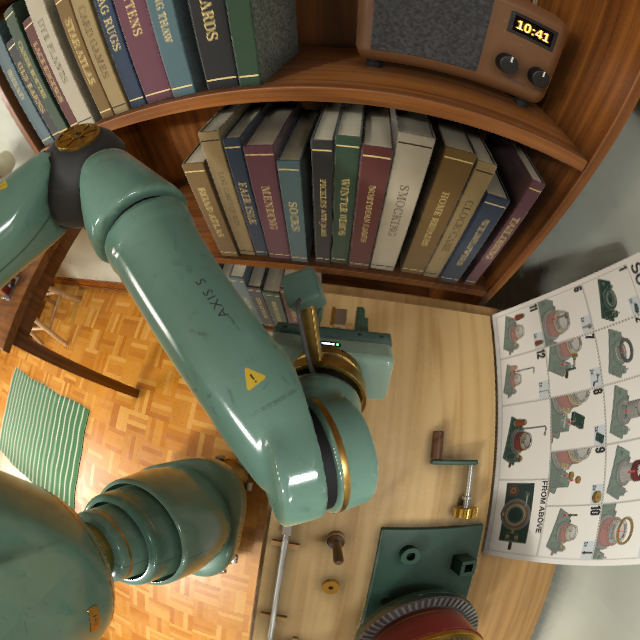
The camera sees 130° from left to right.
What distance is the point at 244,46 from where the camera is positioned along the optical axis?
0.174 meters

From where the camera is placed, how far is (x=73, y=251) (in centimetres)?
106.0

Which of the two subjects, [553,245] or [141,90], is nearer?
[141,90]

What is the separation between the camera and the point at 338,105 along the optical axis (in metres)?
0.336

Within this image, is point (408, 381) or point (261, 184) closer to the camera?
point (261, 184)

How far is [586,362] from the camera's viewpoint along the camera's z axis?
0.270 meters

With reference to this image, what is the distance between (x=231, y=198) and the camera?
385mm

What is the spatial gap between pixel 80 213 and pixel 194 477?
32.88 inches

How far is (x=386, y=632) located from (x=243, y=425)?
1.146 ft

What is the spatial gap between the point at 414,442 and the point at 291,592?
0.975 feet

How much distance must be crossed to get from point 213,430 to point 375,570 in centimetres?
97.3

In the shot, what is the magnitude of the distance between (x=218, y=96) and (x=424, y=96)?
214 mm

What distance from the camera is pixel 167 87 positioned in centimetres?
21.3

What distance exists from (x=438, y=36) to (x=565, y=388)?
48.5 centimetres

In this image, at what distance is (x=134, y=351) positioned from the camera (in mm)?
1233

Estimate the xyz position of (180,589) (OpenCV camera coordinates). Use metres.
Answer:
(-0.631, 1.219, 0.743)

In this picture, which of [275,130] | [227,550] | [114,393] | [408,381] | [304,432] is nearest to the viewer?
[304,432]

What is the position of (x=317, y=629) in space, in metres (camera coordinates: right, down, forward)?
(-0.004, 0.465, 0.239)

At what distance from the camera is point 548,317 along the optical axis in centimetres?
34.9

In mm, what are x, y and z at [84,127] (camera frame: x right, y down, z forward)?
(-186, -152, 129)

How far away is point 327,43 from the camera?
12.13 inches

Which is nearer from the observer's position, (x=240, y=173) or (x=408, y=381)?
(x=240, y=173)

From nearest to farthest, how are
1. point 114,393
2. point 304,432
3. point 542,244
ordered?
point 304,432 < point 542,244 < point 114,393
